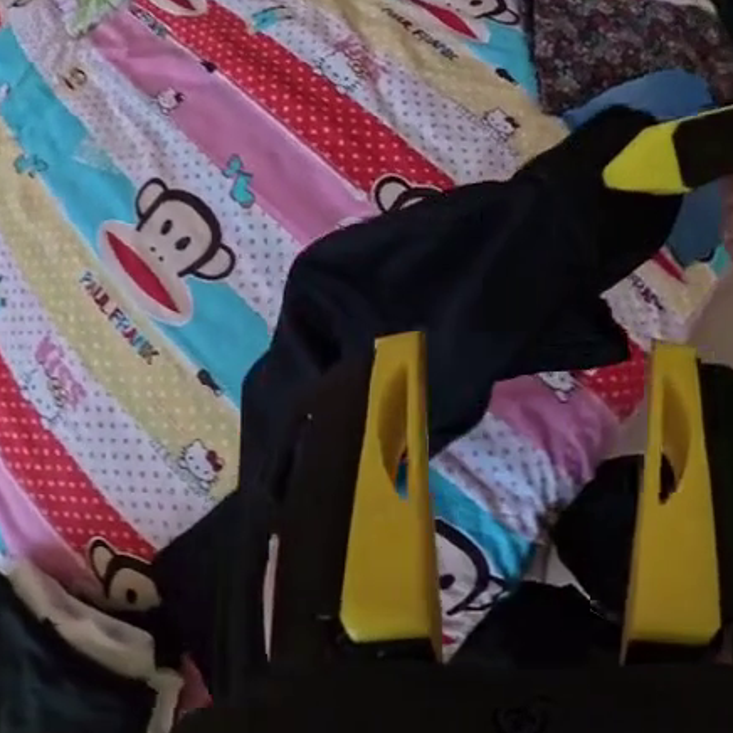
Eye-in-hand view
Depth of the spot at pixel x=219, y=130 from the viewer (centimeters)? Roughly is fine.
63 centimeters
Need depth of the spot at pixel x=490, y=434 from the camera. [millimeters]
527 millimeters
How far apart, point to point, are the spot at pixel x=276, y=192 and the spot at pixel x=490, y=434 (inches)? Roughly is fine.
16 inches
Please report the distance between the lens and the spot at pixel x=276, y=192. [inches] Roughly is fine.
24 inches
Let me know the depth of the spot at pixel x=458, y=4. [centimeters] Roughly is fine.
64 centimeters
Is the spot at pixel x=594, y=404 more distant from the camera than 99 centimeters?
no
